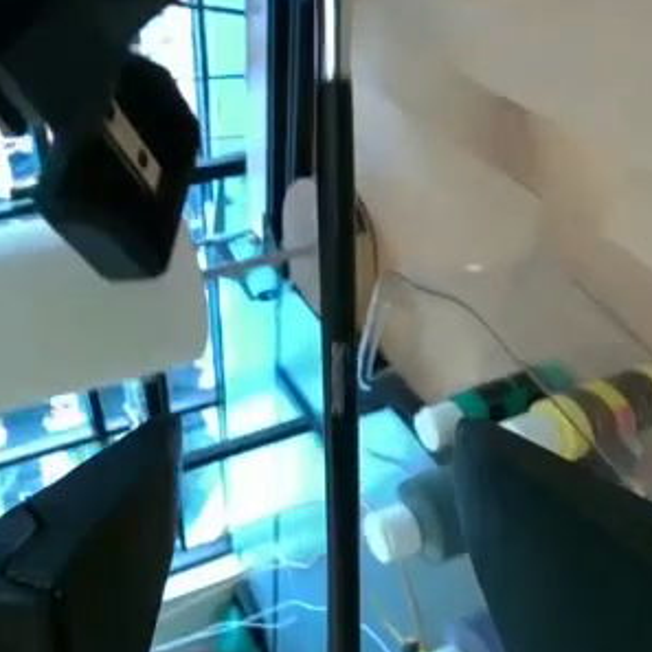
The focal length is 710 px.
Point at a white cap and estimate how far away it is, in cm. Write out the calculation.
Position in the image: (391, 525)
Edges: (383, 508), (403, 559)
Size in the image = √((403 − 383)² + (559 − 508)²) = 55 px
True size ≈ 2.9 cm
Distance from the camera = focal length × true size ÷ size in the image = 710 × 2.9 ÷ 55 = 37.4 cm
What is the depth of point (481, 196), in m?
0.498
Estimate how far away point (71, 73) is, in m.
0.150
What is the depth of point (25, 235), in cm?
58.0
